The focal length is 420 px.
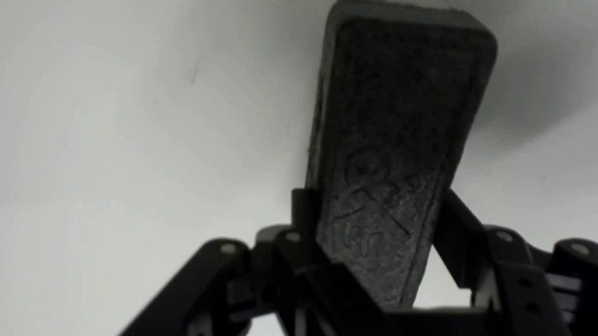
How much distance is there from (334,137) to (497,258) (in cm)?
6.0

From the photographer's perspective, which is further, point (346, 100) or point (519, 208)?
point (519, 208)

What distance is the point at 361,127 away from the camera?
13.8cm

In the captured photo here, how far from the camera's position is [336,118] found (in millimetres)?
137

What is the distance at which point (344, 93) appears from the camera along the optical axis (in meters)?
0.133

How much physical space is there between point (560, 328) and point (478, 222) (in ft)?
0.186

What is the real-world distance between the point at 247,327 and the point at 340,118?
0.070 metres

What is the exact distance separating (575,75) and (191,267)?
6.47 inches

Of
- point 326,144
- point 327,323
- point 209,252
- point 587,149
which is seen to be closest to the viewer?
point 327,323

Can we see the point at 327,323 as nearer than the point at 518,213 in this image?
Yes

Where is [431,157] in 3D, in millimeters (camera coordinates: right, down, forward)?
(45, -3, 143)

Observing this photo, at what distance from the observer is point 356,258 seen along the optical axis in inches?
6.30

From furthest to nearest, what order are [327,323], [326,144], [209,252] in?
1. [326,144]
2. [209,252]
3. [327,323]

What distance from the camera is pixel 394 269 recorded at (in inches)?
6.40

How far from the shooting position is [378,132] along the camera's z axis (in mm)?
139

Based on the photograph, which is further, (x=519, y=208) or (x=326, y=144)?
(x=519, y=208)

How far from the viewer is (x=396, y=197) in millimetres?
149

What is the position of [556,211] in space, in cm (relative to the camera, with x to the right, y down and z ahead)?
(11.5, 1.9, 19.1)

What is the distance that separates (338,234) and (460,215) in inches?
1.68

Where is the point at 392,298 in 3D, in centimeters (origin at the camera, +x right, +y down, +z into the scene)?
(3.7, 5.2, 16.9)

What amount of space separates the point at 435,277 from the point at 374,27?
0.469 feet

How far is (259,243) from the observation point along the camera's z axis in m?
0.128

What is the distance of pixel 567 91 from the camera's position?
173 mm
